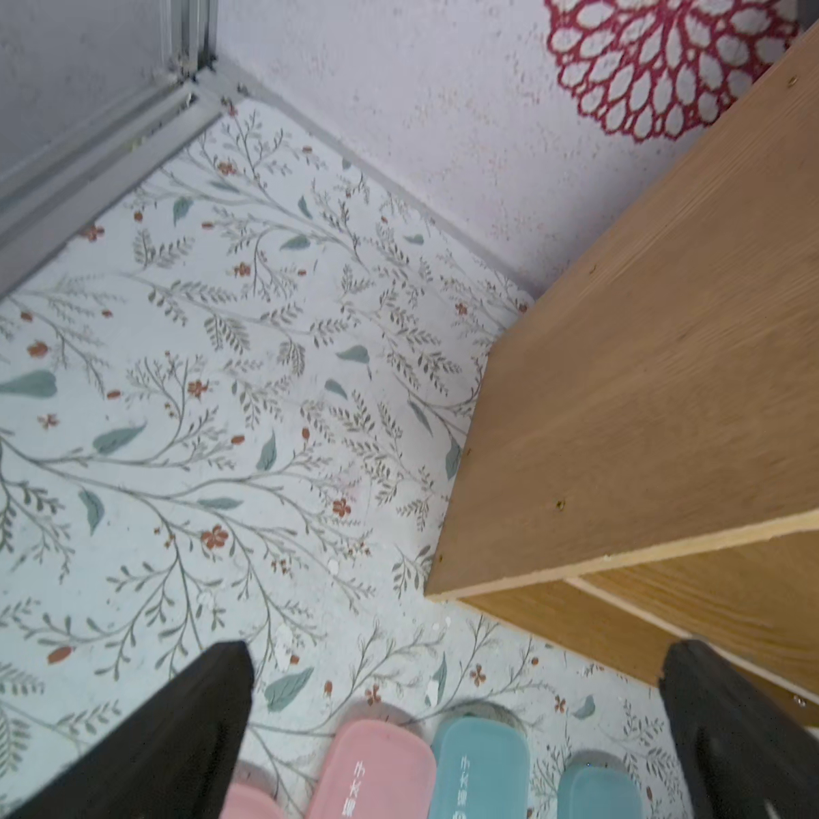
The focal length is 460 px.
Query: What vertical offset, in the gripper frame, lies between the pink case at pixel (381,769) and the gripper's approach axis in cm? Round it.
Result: 24 centimeters down relative to the gripper axis.
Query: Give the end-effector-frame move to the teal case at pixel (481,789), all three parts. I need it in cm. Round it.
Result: Looks like 1 centimeter right, 28 centimeters down and 11 centimeters forward.
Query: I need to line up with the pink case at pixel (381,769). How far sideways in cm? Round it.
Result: Should be 6 centimeters left.
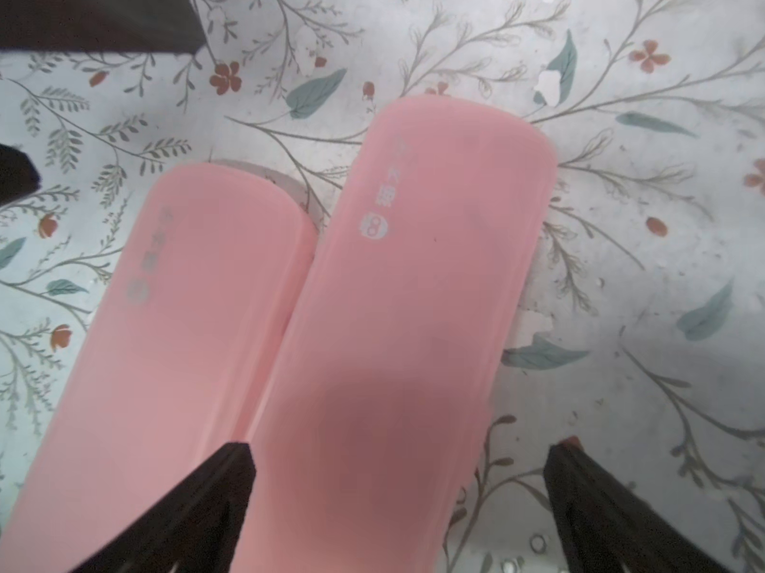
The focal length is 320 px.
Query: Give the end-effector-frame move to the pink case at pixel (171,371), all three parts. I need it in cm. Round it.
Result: Looks like 9 centimeters left, 0 centimeters up and 3 centimeters forward.
